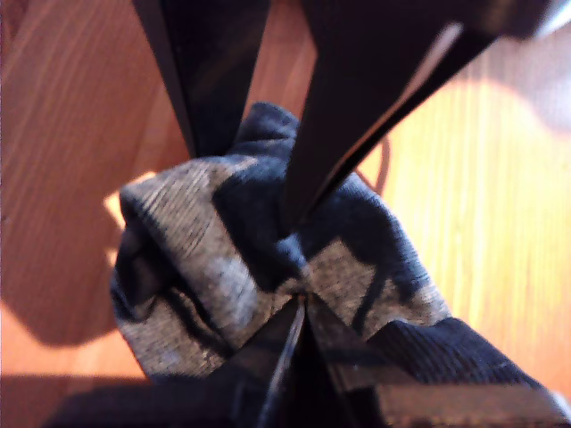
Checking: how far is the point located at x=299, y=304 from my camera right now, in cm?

12.1 cm.

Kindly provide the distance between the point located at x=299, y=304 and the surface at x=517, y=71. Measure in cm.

14.8 cm.

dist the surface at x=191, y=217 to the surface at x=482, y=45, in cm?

7.7 cm.

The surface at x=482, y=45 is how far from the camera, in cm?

8.6 cm.

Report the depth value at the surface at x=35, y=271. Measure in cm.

12.0 cm.

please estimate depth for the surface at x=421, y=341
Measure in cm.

11.4 cm.

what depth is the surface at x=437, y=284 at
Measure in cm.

15.2 cm.

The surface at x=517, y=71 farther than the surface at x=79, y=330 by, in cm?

6.1 cm.

